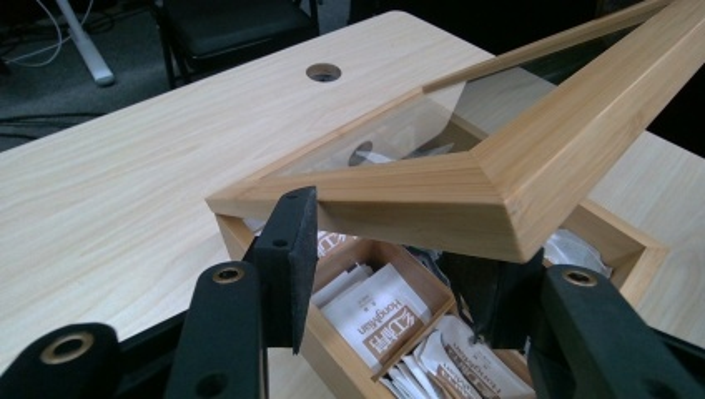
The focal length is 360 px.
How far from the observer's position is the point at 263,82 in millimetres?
481

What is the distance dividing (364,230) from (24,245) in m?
0.349

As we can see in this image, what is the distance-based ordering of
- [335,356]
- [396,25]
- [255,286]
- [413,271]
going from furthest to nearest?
[396,25] → [413,271] → [335,356] → [255,286]

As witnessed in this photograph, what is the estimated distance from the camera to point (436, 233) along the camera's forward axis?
84 millimetres

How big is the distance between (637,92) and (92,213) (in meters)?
0.397

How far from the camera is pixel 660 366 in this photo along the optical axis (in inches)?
1.92

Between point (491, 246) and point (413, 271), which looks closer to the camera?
point (491, 246)

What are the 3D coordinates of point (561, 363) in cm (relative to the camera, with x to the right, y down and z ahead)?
(4.0, 3.1, 6.9)

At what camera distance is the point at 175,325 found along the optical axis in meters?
0.067

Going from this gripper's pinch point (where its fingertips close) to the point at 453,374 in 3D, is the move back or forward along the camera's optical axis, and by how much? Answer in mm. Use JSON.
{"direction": "forward", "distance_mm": 98}

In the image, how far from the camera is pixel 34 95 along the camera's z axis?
138.2 centimetres

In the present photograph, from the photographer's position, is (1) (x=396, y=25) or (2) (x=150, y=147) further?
(1) (x=396, y=25)

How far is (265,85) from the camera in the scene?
0.477 metres

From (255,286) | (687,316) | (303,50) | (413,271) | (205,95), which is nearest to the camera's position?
(255,286)

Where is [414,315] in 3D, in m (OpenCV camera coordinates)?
(0.041, 0.076, 0.238)

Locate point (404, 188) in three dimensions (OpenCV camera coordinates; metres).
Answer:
(0.013, -0.003, 0.091)

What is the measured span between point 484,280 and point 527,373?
0.158m

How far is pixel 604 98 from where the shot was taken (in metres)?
0.094

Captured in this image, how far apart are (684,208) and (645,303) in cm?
14.8

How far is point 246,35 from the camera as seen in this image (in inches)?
38.87

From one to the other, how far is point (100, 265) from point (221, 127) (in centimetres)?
19.2

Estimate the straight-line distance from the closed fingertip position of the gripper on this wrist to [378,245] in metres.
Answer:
0.146

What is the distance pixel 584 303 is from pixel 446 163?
0.144ft

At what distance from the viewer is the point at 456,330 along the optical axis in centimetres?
22.4

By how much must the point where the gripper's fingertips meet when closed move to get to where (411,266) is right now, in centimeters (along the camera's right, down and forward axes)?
(3.0, 3.7, 12.7)

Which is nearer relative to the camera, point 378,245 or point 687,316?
point 378,245

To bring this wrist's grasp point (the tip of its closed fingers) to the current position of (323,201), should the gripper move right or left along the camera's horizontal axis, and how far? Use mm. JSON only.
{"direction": "left", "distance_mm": 19}
